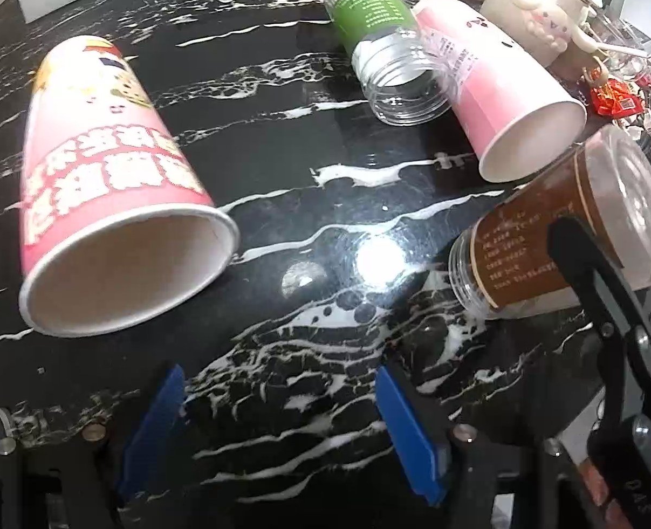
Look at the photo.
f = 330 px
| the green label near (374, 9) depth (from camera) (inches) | 6 |
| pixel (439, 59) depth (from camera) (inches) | 6 |
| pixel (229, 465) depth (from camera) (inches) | 5 |
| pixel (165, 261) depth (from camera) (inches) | 5 |
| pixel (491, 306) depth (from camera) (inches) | 6 |
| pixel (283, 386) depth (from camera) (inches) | 6 |
